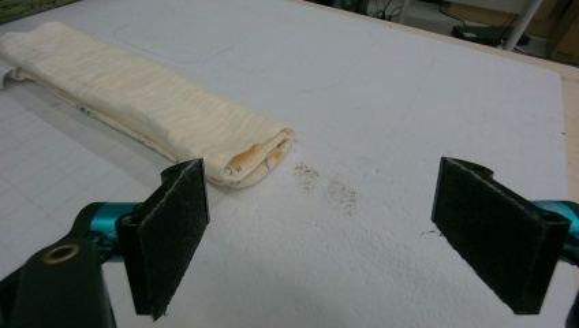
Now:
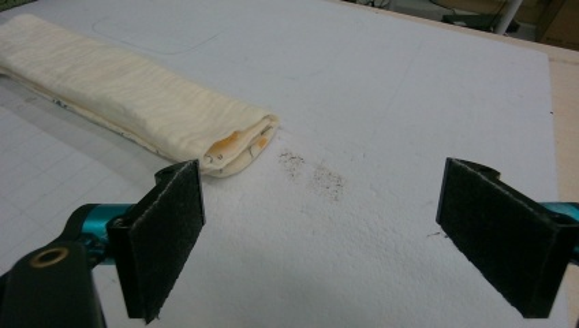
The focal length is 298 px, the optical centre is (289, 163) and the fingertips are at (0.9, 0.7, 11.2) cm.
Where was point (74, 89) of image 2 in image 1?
[100, 98]
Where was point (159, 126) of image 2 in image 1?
[181, 137]
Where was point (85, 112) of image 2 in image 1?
[108, 120]
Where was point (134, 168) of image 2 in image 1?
[153, 176]
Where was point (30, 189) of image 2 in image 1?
[55, 193]
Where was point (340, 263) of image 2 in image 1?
[353, 277]
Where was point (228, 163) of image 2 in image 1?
[246, 175]
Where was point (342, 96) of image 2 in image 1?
[355, 110]
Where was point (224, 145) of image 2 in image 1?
[243, 158]
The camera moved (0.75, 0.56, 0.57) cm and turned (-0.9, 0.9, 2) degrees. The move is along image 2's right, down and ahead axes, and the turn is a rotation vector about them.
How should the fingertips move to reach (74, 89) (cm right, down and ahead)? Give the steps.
In image 1: (100, 98)
Lens distortion: small
Without the rotation = (100, 98) rotated by (0.9, -0.9, -2) degrees = (90, 99)
Shift in x = 90 − 74 = 16 px
Pixels from centre = 90 − 289 = -199 px
Depth = (focal length × move right − pixels from centre × move ahead) / shift = (298 × 0.75 − (-199) × 0.57) / 16 = (223.5 − (-113.43)) / 16 = 336.93 / 16 = 21.1 cm
Right of the camera ≈ -15.4 cm
Down from the camera ≈ -5.3 cm
Offset = (right, down, depth) − fingertips = (-15.4, -5.3, 21.1) − (0.9, 0.7, 11.2) = (-16.3, -6.0, 9.9) cm
Between the fingers? no
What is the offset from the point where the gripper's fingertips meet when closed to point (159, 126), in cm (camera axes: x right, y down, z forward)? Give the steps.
In image 1: (181, 137)
Lens distortion: small
Without the rotation = (181, 137) rotated by (0.9, -0.9, -2) degrees = (175, 136)
Shift in x = 175 − 159 = 16 px
Pixels from centre = 175 − 289 = -114 px
Depth = (focal length × move right − pixels from centre × move ahead) / shift = (298 × 0.75 − (-114) × 0.57) / 16 = (223.5 − (-64.98)) / 16 = 288.48 / 16 = 18.0 cm
Right of the camera = (x − centre x) × depth / focal length = (159 − 289) × 18.0 / 298 = -7.9 cm
Down from the camera = (y − centre y) × depth / focal length = (126 − 163) × 18.0 / 298 = -2.2 cm
Offset = (right, down, depth) − fingertips = (-7.9, -2.2, 18.0) − (0.9, 0.7, 11.2) = (-8.8, -2.9, 6.8) cm
Between the fingers? no
